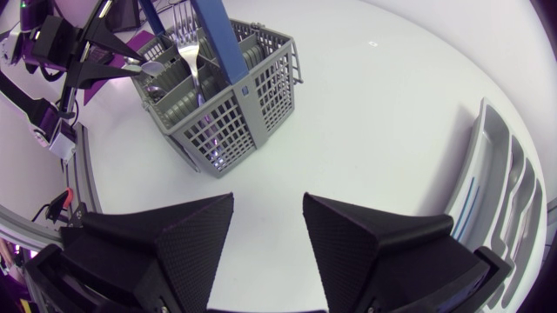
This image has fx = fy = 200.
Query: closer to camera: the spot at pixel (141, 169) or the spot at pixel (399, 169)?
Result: spot at pixel (399, 169)
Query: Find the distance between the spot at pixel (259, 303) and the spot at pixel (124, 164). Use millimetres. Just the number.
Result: 306
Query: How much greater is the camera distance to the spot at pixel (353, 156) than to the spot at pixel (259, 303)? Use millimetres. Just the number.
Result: 68
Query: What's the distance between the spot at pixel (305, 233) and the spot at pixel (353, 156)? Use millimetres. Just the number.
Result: 110
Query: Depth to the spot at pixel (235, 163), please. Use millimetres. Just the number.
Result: 240
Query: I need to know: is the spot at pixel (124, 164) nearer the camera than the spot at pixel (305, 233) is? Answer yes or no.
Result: no
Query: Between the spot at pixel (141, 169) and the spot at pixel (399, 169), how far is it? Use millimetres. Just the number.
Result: 378
